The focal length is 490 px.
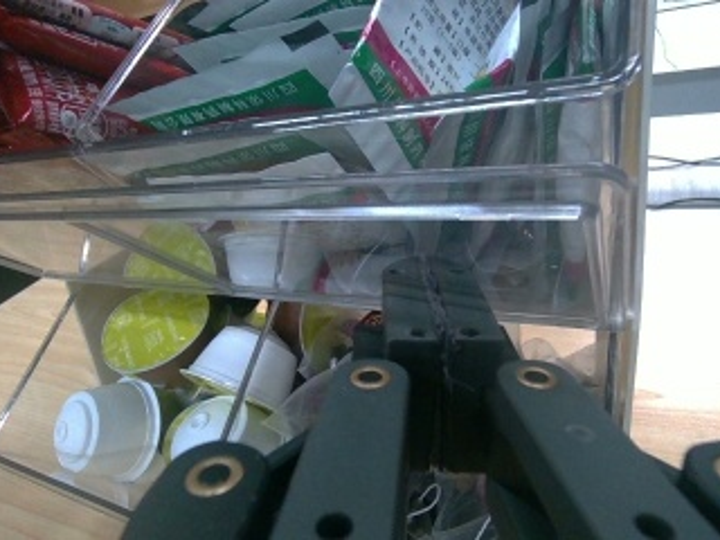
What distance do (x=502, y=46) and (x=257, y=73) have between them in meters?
0.057

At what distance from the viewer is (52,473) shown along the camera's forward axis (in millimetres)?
214

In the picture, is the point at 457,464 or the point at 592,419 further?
the point at 457,464

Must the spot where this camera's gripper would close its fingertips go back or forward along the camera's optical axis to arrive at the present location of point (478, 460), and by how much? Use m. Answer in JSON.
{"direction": "back", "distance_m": 0.033}

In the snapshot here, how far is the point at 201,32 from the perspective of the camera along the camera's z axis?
15.9cm

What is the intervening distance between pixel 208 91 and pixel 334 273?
0.064m

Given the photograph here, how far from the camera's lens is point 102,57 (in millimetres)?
139

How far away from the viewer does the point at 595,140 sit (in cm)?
7.9

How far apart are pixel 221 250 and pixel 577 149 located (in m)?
0.115

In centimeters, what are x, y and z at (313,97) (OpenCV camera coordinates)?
(-1.1, -4.3, 12.2)

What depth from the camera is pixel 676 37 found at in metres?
2.466

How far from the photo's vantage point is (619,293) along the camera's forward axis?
0.333 feet

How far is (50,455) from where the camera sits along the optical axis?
9.50 inches

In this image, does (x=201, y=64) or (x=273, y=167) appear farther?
(x=201, y=64)

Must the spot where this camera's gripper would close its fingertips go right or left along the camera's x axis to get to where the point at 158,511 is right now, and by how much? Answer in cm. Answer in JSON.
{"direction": "left", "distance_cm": 3.5}

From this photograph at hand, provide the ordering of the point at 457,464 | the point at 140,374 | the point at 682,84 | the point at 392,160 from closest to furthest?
the point at 457,464
the point at 392,160
the point at 140,374
the point at 682,84

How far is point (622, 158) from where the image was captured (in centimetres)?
7.7

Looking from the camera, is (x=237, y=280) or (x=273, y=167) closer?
(x=273, y=167)

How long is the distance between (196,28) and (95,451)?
0.190 m

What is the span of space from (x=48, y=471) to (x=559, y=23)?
25.2 cm

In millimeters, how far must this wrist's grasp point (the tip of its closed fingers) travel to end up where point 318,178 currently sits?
36

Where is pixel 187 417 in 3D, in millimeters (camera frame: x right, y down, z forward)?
(-77, 67, 224)

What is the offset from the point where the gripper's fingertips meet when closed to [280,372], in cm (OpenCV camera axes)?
(-4.8, 3.8, 10.2)

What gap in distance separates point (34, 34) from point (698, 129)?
95.82 inches

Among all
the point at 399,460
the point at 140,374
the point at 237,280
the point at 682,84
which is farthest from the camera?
the point at 682,84

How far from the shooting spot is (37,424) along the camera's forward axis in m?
0.243

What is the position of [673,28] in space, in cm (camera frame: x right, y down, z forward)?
(172.5, -133.1, 258.9)
